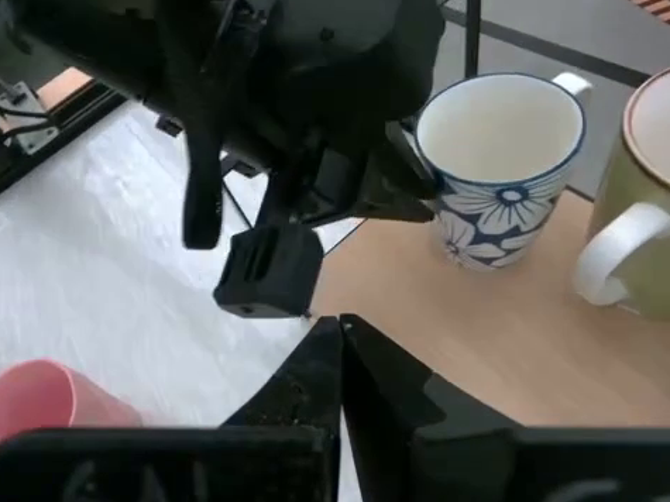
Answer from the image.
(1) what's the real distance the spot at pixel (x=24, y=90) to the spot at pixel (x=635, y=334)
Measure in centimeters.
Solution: 78.6 cm
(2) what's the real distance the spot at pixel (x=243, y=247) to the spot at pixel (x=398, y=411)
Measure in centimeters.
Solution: 13.5 cm
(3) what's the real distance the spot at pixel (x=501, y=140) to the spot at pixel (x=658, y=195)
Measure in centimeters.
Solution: 8.4 cm
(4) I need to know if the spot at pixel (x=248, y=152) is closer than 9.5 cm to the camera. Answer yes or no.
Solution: no
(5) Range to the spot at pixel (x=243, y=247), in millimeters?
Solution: 188 mm
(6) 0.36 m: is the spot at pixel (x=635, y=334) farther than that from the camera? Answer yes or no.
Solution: no
